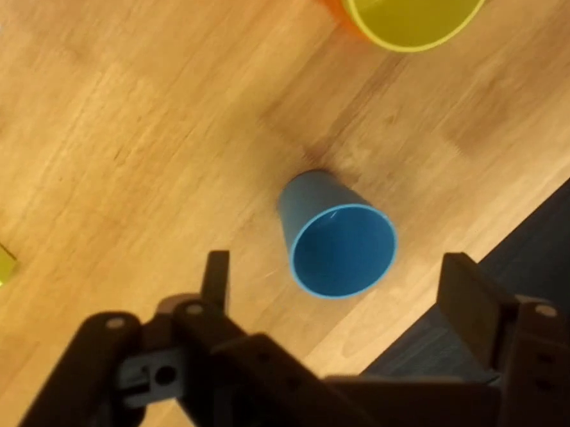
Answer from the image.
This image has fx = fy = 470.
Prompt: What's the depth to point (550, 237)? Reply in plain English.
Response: Seen from the camera, point (550, 237) lies at a depth of 132.5 cm.

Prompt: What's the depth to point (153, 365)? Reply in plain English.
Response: Along the camera's viewing axis, point (153, 365) is 11.0 cm out.

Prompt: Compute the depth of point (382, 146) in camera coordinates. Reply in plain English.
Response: The depth at point (382, 146) is 39.2 cm.

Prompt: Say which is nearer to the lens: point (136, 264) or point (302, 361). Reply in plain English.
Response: Comparing point (136, 264) with point (302, 361), the nearer to the camera is point (136, 264).

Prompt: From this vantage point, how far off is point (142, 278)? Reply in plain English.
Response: The depth of point (142, 278) is 39.9 cm.

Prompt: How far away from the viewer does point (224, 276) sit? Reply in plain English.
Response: The distance between the lens and point (224, 276) is 13.8 cm.

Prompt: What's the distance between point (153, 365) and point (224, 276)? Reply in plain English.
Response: The vector from point (153, 365) to point (224, 276) has a length of 3.6 cm.

